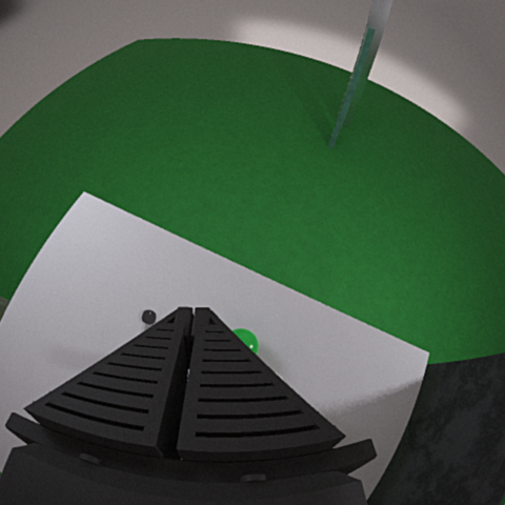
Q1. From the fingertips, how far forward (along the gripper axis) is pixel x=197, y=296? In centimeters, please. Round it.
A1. About 26 centimeters.

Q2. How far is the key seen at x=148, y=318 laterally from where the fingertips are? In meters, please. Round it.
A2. 0.11 meters left.

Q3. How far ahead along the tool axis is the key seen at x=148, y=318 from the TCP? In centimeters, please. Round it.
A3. About 23 centimeters.

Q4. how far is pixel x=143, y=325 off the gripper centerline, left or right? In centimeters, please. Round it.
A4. 12 centimeters left.

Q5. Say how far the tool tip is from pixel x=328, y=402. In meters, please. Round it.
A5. About 0.38 meters.

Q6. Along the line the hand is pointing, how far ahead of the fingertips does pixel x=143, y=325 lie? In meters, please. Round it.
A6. About 0.22 meters.

